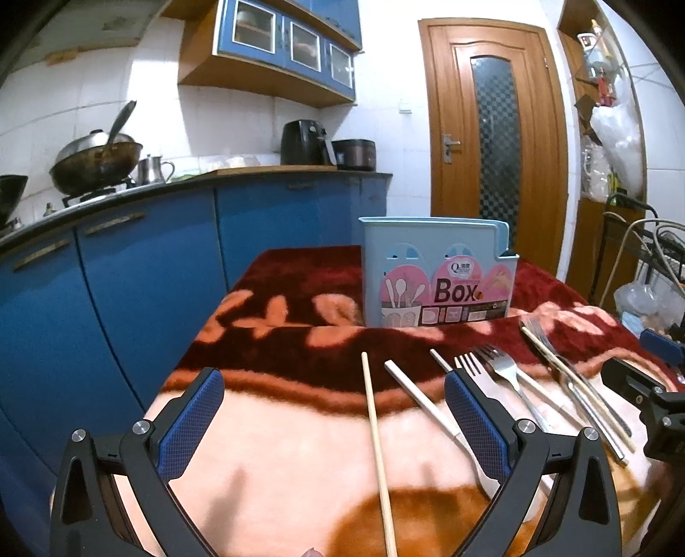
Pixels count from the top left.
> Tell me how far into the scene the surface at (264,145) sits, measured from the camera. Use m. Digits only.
1.29
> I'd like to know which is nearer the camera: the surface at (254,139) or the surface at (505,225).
surface at (505,225)
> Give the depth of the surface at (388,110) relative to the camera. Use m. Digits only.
1.38
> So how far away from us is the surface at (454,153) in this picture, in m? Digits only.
1.30
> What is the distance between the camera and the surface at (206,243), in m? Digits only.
0.63
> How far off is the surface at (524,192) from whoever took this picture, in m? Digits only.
1.17
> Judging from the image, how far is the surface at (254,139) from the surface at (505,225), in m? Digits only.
1.38
